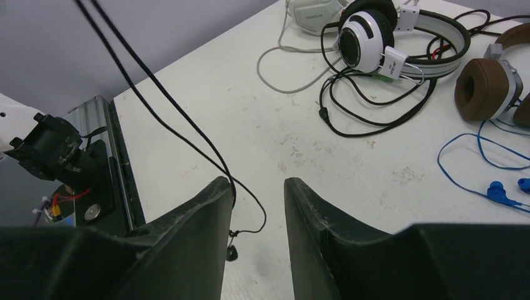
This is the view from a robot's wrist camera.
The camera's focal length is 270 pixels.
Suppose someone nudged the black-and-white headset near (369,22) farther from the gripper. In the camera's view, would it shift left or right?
Right
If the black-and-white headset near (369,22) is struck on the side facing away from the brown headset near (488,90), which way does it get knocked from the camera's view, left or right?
Right
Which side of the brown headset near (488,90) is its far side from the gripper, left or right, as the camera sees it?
Right
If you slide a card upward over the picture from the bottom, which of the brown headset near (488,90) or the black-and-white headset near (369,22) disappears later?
The black-and-white headset
